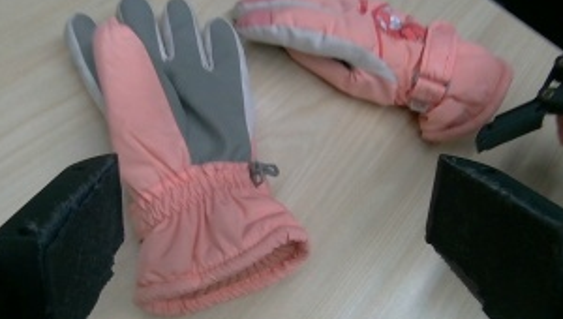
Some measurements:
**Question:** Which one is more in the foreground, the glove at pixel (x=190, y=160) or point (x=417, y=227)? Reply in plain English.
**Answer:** Between point (x=417, y=227) and the glove at pixel (x=190, y=160), the nearer to the camera turns out to be the glove at pixel (x=190, y=160).

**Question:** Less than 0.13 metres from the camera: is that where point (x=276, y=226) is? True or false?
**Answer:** false

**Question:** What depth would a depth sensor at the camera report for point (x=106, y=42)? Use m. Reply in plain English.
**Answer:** The range from the camera to point (x=106, y=42) is 0.219 metres.

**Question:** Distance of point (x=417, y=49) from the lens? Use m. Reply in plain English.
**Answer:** Point (x=417, y=49) is at a depth of 0.307 metres.

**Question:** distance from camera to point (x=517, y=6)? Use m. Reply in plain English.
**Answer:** Point (x=517, y=6) has a depth from the camera of 0.513 metres.

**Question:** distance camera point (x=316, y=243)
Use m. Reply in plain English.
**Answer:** The z-distance from the camera to point (x=316, y=243) is 0.268 metres.

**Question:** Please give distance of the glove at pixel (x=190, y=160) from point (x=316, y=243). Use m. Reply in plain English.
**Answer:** Going straight from the glove at pixel (x=190, y=160) to point (x=316, y=243) covers 0.100 metres.

